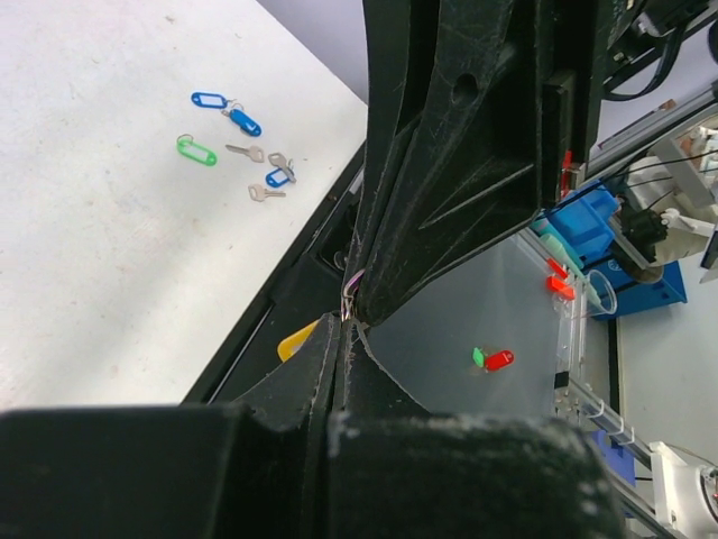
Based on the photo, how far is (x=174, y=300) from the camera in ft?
1.50

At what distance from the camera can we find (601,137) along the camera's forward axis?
0.73 metres

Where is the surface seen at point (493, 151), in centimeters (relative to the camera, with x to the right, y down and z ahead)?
(4.8, -4.4, 15.6)

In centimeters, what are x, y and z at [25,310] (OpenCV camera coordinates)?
(-28.7, 3.1, 37.8)

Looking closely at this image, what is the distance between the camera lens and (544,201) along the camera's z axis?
16.6 cm

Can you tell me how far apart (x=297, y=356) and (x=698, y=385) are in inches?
106.38

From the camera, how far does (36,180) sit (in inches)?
16.69

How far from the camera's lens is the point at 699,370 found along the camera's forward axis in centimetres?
218.4

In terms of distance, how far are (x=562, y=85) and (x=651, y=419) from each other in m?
2.64

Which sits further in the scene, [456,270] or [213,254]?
[456,270]

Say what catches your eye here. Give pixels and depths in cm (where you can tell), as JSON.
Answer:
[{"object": "green tag", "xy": [196, 149], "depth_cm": 54.3}, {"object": "yellow cap", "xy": [296, 339]}, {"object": "thin wire keyring", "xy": [350, 297]}]

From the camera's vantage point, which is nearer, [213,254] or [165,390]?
[165,390]

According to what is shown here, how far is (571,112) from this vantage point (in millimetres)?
147

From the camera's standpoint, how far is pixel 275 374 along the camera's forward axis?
0.10 metres

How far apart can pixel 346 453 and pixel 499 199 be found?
0.501 ft

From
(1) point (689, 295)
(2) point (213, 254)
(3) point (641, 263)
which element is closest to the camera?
(2) point (213, 254)

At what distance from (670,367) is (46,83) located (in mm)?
2798

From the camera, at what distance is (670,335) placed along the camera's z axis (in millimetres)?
2417
